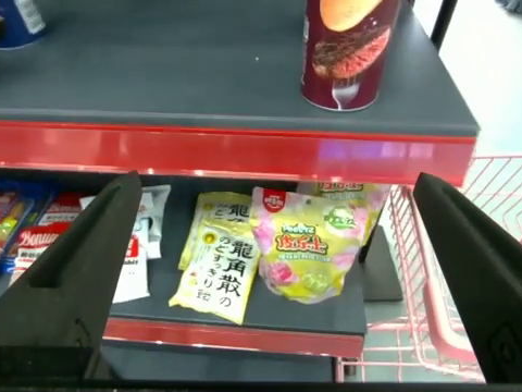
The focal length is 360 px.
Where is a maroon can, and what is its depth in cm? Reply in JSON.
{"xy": [350, 25], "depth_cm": 24.0}
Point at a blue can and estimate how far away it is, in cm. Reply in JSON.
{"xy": [9, 21], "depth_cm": 36.8}
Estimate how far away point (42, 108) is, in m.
0.302
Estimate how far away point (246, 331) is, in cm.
59.5
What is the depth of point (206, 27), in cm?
41.8
